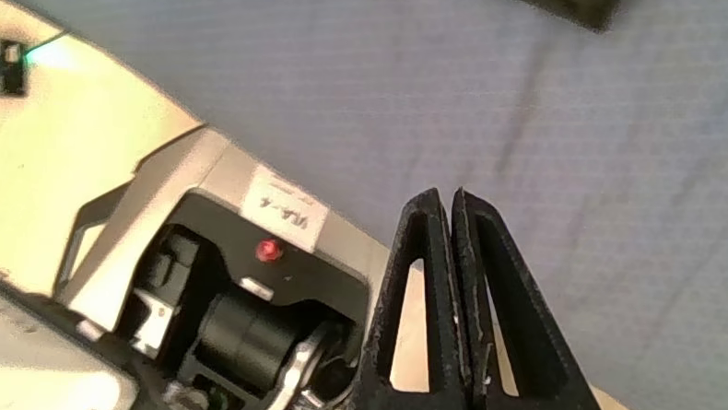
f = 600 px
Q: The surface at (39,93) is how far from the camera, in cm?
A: 124.6 centimetres.
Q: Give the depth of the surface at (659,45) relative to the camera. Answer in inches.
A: 9.3 inches.
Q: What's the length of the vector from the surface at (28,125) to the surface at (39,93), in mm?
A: 70 millimetres.
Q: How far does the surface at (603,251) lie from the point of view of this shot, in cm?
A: 25.1 centimetres.
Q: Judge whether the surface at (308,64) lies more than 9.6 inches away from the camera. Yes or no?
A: Yes.
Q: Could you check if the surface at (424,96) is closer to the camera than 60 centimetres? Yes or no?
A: Yes.
